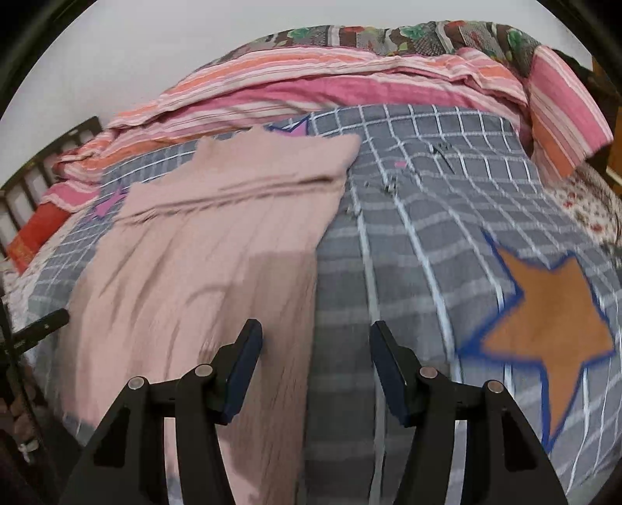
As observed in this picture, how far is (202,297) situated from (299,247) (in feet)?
0.266

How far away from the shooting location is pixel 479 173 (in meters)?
0.262

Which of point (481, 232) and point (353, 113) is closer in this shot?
point (481, 232)

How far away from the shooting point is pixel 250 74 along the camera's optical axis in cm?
35.0

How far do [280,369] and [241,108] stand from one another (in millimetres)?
475

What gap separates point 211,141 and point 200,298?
0.374 m

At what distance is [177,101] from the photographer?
381 millimetres

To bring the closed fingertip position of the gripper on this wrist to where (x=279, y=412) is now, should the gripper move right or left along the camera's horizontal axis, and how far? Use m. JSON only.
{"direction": "left", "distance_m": 0.020}

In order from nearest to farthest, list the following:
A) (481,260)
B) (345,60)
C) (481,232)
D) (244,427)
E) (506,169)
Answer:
(244,427), (481,260), (481,232), (506,169), (345,60)

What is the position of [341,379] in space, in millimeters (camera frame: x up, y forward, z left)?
(-60, 115, -13)

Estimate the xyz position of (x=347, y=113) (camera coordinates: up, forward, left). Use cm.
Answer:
(25.7, 34.7, -5.3)

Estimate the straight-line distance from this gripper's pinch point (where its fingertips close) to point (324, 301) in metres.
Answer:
0.022

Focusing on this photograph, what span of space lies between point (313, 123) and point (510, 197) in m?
0.334

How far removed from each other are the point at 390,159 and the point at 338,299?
0.237m

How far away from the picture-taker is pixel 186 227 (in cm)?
23.6

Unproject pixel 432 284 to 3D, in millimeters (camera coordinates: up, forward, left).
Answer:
(-13, 140, -75)

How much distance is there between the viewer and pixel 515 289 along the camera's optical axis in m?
0.122

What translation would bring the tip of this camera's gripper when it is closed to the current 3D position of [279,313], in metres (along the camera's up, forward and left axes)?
(0.007, 0.013, 0.023)

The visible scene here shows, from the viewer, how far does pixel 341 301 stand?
0.144 m

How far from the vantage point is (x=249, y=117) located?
402 mm

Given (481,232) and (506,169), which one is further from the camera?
(506,169)

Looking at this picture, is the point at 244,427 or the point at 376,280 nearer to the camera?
the point at 244,427

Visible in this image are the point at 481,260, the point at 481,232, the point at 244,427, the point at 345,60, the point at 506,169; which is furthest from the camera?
the point at 345,60

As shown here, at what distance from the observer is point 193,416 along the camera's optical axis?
5.3 cm

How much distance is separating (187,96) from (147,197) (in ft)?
0.915

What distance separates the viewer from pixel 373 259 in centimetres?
16.4

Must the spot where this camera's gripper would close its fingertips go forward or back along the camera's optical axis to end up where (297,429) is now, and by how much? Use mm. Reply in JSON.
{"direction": "back", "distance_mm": 27}
